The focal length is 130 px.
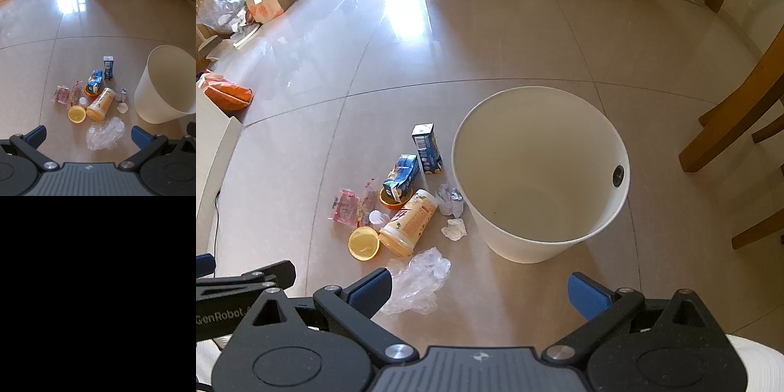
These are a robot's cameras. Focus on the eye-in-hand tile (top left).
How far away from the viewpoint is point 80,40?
77.3 cm

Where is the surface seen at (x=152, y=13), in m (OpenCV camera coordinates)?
(0.495, -0.747, 0.910)

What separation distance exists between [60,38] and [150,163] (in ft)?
2.898

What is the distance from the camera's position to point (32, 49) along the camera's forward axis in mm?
749

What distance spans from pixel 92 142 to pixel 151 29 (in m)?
0.859

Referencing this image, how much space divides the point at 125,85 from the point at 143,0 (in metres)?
1.056

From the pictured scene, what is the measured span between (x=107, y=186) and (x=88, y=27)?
94.2cm

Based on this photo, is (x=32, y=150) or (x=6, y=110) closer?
(x=32, y=150)

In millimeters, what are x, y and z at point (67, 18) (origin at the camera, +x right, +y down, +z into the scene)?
(-226, -624, 866)

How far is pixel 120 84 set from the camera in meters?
0.657

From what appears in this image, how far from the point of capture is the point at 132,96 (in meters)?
0.632

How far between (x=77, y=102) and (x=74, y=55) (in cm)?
29.1

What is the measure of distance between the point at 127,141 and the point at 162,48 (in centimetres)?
40.2

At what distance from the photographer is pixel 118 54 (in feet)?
2.389

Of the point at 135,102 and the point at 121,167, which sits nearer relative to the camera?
the point at 121,167

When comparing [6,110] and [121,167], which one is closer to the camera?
[121,167]

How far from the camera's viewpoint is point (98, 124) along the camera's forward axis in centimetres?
54.6

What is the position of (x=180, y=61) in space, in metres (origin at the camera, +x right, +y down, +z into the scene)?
(0.322, -0.142, 0.423)

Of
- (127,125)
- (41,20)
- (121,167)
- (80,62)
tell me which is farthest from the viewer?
(41,20)

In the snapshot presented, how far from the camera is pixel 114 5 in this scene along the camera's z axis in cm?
94.2

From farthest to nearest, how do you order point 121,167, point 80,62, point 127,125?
point 80,62, point 127,125, point 121,167

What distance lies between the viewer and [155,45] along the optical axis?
2.470 ft

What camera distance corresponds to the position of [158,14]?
908 mm
